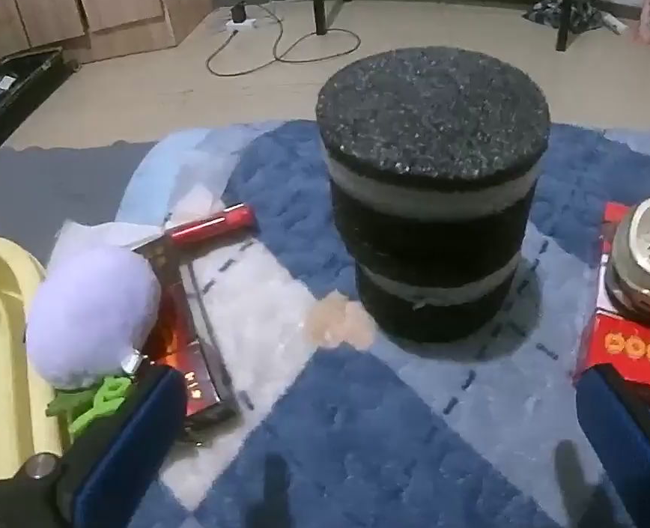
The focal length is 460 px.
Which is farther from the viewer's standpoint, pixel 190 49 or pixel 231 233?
pixel 190 49

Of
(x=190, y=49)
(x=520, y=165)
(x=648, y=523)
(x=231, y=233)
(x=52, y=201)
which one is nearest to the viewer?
(x=648, y=523)

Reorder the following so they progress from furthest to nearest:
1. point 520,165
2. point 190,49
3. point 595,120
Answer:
point 190,49, point 595,120, point 520,165

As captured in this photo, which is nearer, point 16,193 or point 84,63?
point 16,193

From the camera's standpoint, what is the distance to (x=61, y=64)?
150.7 centimetres

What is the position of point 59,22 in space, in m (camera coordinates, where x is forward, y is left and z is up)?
(1.472, 1.128, 0.951)

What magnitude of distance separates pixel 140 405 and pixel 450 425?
121mm

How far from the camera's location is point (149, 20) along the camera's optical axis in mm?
1485

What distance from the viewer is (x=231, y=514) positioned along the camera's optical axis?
0.162 metres

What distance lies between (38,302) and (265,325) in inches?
4.04

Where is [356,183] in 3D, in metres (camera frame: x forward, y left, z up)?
(0.121, -0.008, 0.021)

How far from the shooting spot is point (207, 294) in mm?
224

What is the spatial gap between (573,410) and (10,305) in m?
0.284

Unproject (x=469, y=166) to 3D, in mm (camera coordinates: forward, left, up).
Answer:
(107, -35, 24)

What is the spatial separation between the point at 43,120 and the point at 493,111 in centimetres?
172.4

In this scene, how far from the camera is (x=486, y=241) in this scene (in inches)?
5.11

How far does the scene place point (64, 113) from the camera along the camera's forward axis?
54.34 inches

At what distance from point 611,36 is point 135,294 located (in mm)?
1907

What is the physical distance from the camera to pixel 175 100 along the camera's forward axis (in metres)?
1.302

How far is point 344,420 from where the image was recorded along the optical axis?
17.5 cm

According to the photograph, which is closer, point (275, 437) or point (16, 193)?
point (275, 437)

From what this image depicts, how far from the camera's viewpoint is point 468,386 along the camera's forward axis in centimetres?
17.4

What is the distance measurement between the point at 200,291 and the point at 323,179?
93 mm
